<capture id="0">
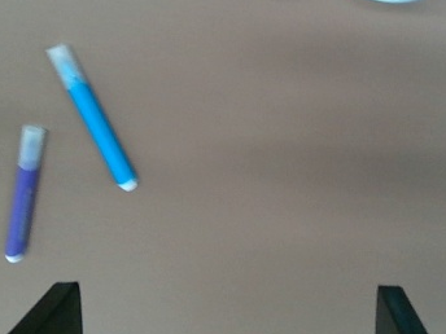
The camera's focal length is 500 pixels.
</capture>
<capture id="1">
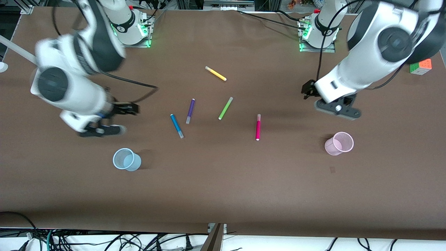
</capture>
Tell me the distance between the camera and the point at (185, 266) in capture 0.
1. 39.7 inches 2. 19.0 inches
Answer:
2
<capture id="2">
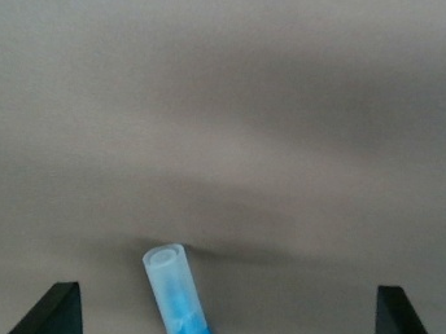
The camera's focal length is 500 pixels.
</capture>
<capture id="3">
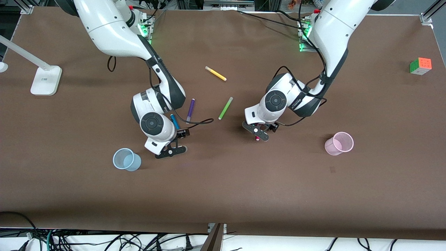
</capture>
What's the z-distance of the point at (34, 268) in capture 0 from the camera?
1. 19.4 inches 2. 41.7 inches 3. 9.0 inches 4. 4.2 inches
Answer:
1
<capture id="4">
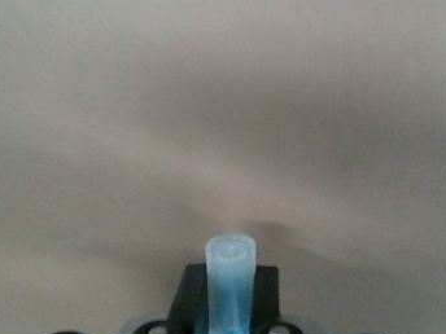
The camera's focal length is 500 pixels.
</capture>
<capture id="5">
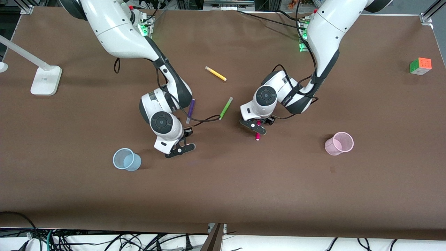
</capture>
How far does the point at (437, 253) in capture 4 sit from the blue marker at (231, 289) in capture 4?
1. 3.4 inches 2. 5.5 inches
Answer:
1
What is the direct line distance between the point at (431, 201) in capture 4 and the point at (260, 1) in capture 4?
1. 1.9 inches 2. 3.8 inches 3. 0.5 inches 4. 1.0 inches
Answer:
2
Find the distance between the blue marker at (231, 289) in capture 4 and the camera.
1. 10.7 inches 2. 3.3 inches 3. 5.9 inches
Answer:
3
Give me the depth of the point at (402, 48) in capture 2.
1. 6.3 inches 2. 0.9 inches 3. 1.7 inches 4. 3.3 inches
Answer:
1
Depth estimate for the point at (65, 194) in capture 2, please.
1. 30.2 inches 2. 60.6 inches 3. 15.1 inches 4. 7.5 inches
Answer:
4
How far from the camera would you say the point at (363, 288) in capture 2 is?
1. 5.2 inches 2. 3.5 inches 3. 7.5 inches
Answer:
3
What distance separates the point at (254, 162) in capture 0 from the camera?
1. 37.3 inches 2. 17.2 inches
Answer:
2
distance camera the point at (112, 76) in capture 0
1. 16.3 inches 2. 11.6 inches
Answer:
1
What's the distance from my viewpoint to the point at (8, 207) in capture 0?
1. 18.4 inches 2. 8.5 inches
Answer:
1
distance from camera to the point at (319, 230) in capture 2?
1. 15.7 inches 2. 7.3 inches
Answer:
2
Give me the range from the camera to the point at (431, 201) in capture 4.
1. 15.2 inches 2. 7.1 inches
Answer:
2
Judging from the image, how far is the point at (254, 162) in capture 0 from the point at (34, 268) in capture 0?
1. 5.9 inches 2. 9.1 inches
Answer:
2
